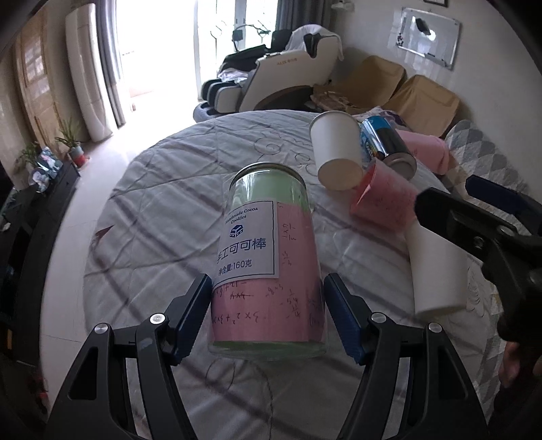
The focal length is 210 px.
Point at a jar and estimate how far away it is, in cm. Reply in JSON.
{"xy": [268, 312], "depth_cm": 8.3}
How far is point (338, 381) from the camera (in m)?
0.111
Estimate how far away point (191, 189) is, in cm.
21.8
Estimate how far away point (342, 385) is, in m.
0.108
